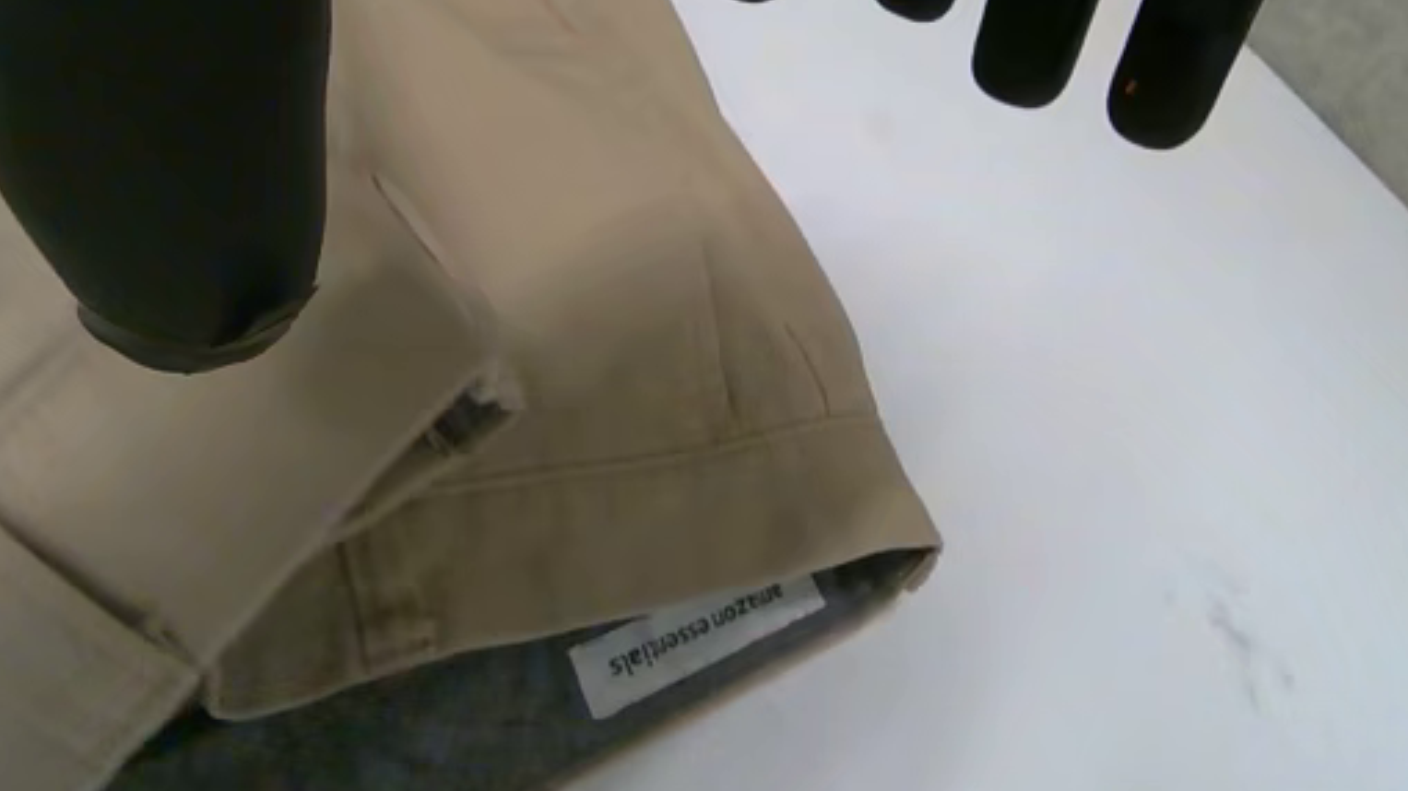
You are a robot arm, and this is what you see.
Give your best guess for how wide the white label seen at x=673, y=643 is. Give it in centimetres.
1.6 cm
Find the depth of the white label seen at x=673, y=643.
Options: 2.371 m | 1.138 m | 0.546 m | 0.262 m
0.262 m
